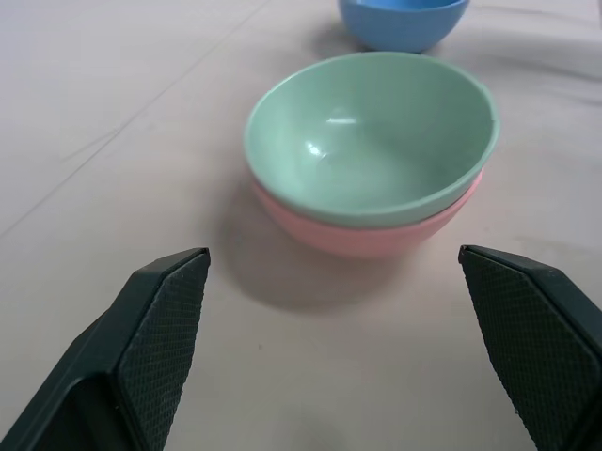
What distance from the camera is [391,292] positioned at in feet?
0.661

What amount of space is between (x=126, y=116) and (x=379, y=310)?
284 millimetres

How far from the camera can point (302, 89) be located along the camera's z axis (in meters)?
0.248

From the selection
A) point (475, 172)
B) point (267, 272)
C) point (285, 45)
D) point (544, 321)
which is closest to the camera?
point (544, 321)

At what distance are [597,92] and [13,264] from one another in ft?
1.502

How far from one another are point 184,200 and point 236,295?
0.089m

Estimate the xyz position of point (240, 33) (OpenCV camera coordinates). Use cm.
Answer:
(-7.0, -22.3, 42.3)

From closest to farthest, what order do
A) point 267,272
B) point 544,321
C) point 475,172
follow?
point 544,321 < point 475,172 < point 267,272

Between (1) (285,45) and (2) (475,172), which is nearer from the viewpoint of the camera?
(2) (475,172)

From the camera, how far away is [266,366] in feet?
0.599

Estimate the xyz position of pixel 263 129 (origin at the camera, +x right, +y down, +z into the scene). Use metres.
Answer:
(-0.023, -0.061, 0.229)

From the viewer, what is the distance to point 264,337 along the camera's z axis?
193 millimetres

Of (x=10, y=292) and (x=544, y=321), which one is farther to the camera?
(x=10, y=292)

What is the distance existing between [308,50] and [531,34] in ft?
0.722

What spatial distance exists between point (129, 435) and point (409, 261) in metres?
0.177

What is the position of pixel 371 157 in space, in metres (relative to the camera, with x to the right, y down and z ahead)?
(0.049, -0.049, 0.261)

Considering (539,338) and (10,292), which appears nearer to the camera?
(539,338)

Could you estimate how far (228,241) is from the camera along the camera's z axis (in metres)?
0.235

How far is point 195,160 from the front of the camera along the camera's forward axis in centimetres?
28.7

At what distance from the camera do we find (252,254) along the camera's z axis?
227mm

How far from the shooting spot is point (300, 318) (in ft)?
0.650

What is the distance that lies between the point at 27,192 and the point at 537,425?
1.124 ft

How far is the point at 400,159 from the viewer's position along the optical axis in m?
0.252
